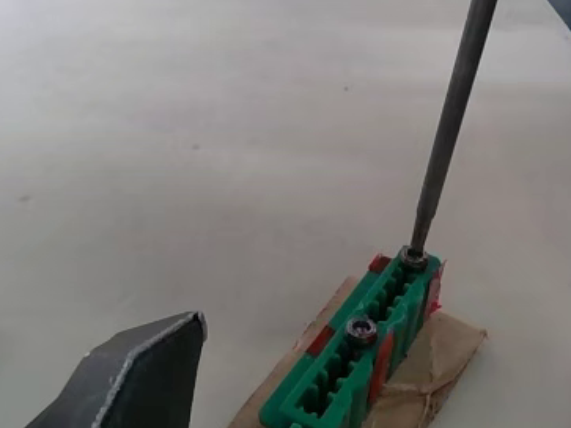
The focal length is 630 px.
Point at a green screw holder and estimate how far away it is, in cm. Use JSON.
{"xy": [315, 413], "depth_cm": 9.1}
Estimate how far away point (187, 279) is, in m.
0.126
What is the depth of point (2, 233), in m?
0.134
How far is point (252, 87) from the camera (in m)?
0.192
